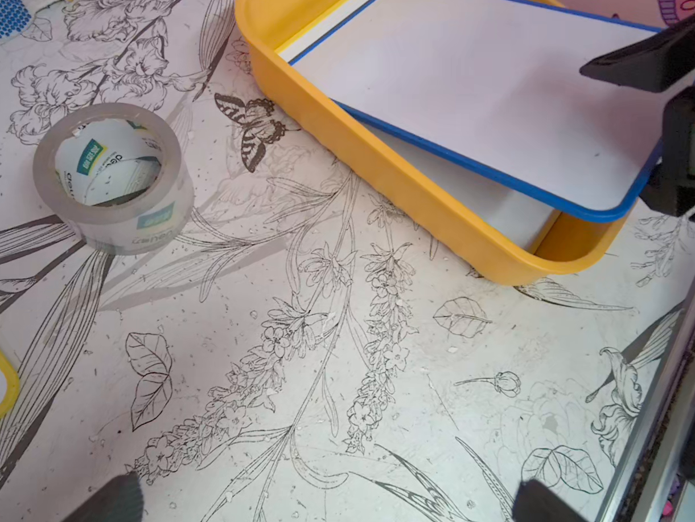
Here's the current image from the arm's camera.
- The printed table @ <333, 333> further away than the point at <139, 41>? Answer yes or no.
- no
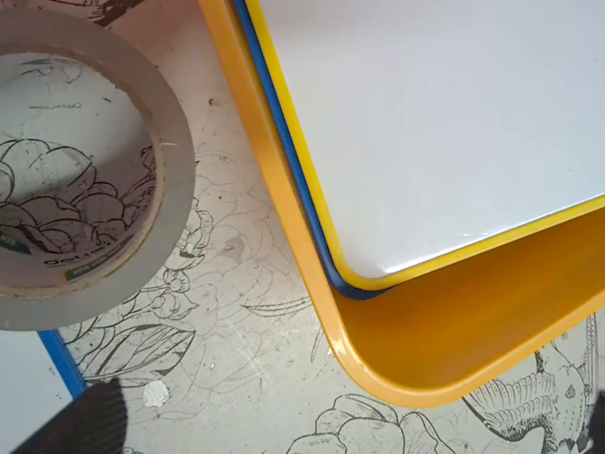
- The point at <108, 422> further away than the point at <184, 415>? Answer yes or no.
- no
